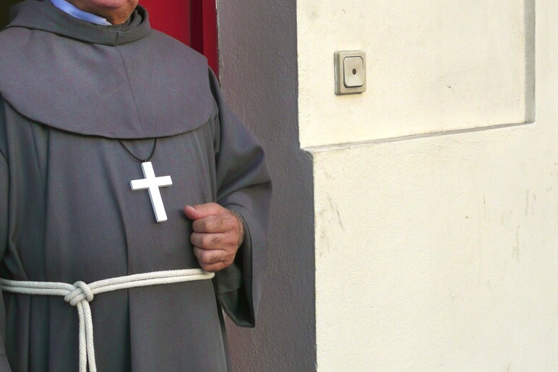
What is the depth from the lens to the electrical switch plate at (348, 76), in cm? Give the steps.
Opposite edges: (350, 51), (350, 94)
True size across the view ≈ 12.2 cm
Size in pixels = 94 - 51 = 43 px
Focal length ≈ 970 px
Distance = focal length × true size / size in pixels = 970 × 12.2 / 43 = 275.2 cm
